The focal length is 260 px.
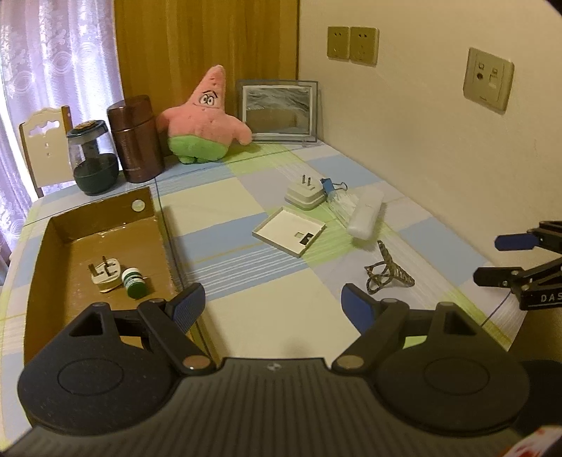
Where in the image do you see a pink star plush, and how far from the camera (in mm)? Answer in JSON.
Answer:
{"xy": [202, 121], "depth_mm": 536}

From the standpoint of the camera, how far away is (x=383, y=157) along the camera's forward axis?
20.99 inches

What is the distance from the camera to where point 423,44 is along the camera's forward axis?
32.9 cm

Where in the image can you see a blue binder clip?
[332,185]

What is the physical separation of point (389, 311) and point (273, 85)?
670mm

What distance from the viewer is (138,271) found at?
0.320m

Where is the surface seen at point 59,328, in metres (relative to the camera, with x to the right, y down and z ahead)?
(-0.295, 0.146, 0.250)

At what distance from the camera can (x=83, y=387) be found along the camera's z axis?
0.041 metres

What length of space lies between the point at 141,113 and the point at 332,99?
1.534 ft

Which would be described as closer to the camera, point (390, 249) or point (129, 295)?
point (129, 295)

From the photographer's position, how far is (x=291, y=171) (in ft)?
1.885

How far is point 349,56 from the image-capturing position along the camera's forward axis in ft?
1.637

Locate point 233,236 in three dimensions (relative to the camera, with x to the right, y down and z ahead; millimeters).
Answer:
(-64, 21, 413)

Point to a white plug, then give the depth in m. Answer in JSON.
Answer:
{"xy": [104, 275], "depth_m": 0.313}

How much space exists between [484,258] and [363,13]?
0.549m

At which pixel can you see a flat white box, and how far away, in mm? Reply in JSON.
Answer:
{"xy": [288, 235], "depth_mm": 412}

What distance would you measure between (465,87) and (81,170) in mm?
782

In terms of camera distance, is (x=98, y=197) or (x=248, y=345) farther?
(x=98, y=197)

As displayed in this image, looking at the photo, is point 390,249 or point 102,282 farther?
point 390,249

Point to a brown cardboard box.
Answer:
(156, 225)

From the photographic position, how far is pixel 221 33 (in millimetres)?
531

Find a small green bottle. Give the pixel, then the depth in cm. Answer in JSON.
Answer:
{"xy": [134, 284], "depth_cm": 30.2}

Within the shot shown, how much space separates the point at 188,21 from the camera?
1.549 feet
